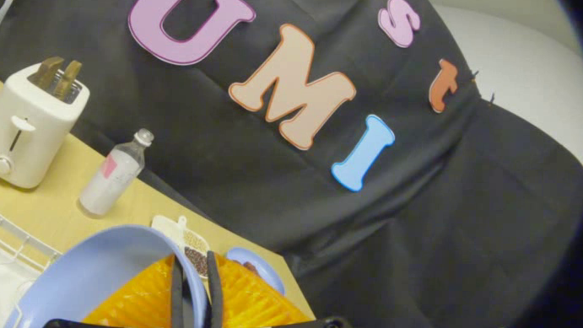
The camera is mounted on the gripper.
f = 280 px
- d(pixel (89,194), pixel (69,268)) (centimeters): 25.9
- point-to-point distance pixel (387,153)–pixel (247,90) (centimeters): 58.7
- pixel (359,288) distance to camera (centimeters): 101.1
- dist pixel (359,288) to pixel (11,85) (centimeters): 126.1
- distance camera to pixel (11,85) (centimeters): 20.5
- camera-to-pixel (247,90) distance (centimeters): 74.0
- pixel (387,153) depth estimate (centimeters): 100.6
